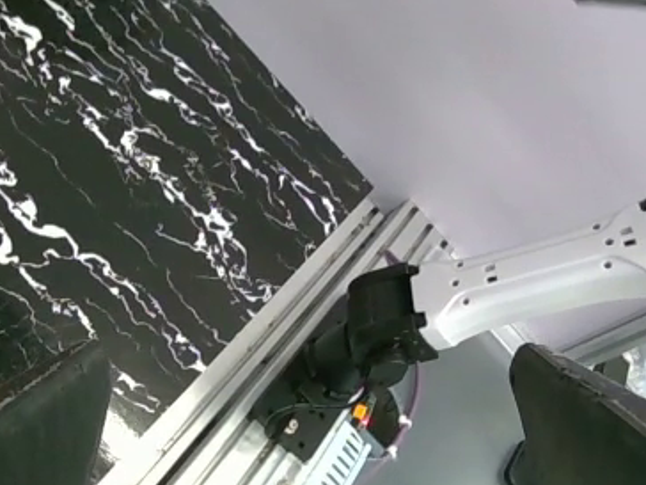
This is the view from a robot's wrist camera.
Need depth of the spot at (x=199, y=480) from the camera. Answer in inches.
21.4
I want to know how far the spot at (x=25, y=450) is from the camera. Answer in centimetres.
10.4
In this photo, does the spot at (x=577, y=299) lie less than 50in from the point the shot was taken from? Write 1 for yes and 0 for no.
1
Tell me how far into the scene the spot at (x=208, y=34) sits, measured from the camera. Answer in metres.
0.830
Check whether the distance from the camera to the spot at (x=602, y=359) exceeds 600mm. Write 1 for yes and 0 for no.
1
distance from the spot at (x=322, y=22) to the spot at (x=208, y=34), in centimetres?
13.6
